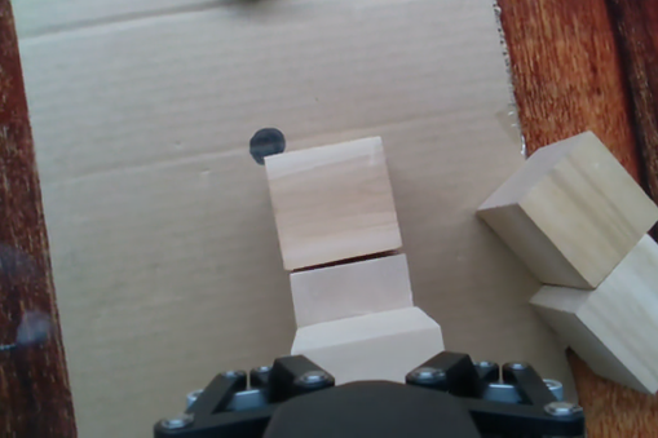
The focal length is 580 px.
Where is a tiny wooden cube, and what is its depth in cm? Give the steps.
Position in the image: (331, 194)
Endpoints: (274, 214), (391, 192)
Size in pixels = √((391 - 274)² + (214 - 192)²) = 119 px
Actual size ≈ 5.9 cm
Depth = focal length × actual size / size in pixels = 580 × 5.9 / 119 = 28.8 cm
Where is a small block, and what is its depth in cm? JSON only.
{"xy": [632, 323], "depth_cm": 30.4}
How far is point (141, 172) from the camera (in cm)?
34.7
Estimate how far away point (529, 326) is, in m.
0.358
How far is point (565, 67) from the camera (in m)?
0.375
